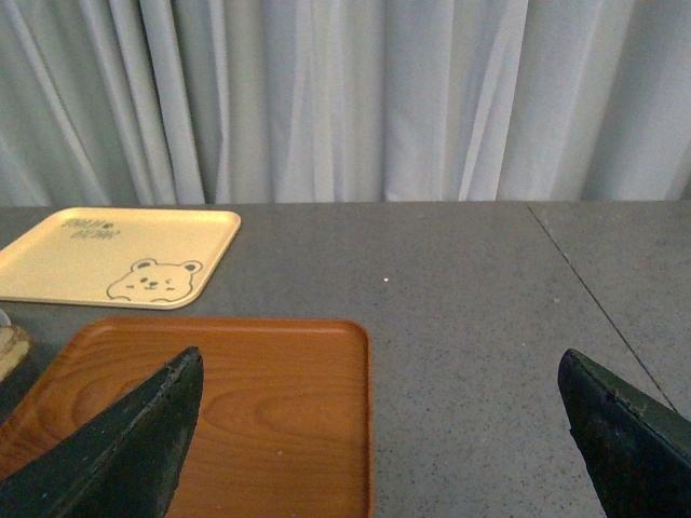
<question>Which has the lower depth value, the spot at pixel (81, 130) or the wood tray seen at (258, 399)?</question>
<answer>The wood tray seen at (258, 399).</answer>
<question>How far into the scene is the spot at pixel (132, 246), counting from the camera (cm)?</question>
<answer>About 60.7 cm.</answer>
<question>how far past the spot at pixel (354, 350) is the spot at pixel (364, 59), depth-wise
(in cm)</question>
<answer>About 17.8 cm.</answer>
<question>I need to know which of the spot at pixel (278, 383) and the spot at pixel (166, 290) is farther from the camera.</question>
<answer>The spot at pixel (166, 290).</answer>
